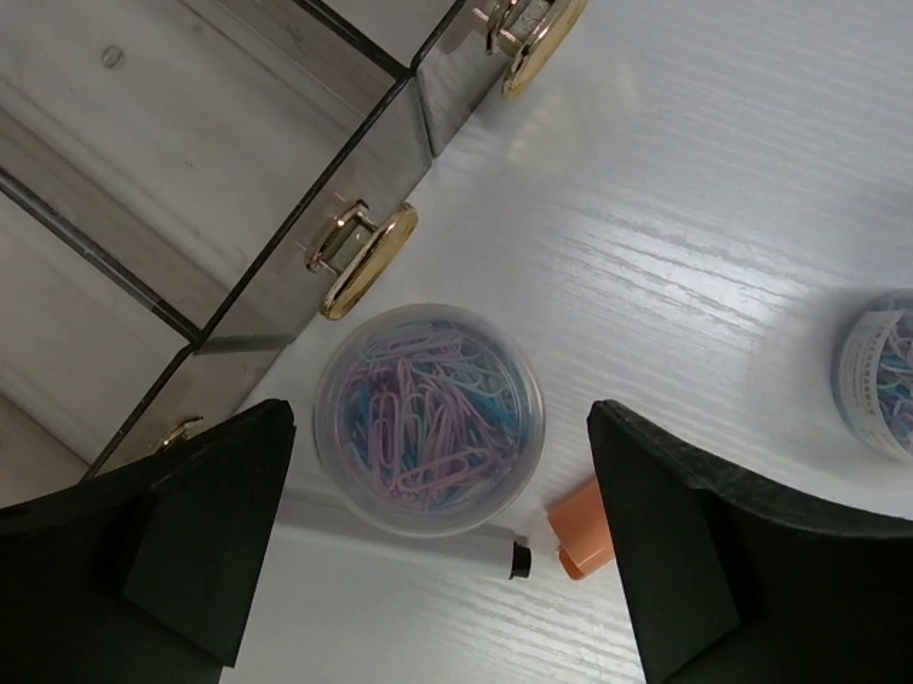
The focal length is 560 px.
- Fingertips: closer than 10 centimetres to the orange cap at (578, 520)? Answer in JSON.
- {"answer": true}
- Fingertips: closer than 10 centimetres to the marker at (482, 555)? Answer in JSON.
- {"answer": true}
